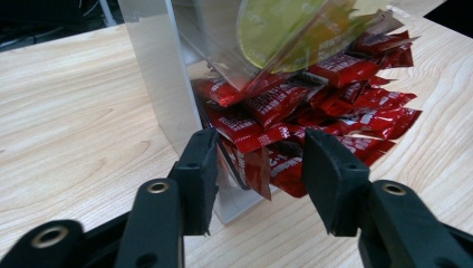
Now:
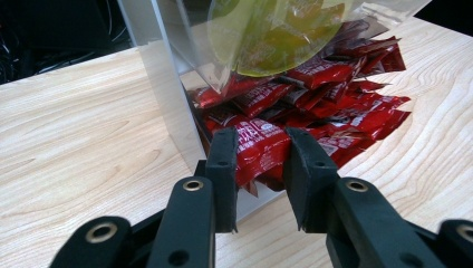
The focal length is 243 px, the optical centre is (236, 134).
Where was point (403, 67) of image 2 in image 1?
[410, 63]
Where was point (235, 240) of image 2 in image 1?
[235, 237]
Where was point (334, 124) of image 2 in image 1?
[345, 122]
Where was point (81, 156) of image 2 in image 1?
[61, 148]
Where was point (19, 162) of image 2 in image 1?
out of view
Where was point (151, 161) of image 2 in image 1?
[140, 153]
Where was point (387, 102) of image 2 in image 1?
[393, 98]
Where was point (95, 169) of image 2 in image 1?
[77, 162]
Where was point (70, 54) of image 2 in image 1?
[35, 28]
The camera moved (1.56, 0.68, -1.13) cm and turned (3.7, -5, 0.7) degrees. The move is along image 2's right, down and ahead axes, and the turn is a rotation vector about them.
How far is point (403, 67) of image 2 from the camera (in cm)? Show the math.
In image 1: (410, 63)
Lens distortion: small
Corrected for the turn = (410, 63) rotated by (-3.7, 5, -0.7) degrees = (440, 73)
Parallax in x = 440 − 403 = 37 px
Pixels from centre = 440 − 236 = 204 px
Depth = (focal length × move right − pixels from centre × move ahead) ÷ parallax = (243 × 1.56 − 204 × (-1.13)) ÷ 37 = (379.08 − (-230.52)) ÷ 37 = 609.6 ÷ 37 = 16.5 cm
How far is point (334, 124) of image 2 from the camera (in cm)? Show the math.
In image 1: (345, 122)
Lens distortion: small
Corrected for the turn = (345, 122) rotated by (-3.7, 5, -0.7) degrees = (371, 136)
Parallax in x = 371 − 334 = 37 px
Pixels from centre = 371 − 236 = 135 px
Depth = (focal length × move right − pixels from centre × move ahead) ÷ parallax = (243 × 1.56 − 135 × (-1.13)) ÷ 37 = (379.08 − (-152.55)) ÷ 37 = 531.63 ÷ 37 = 14.4 cm
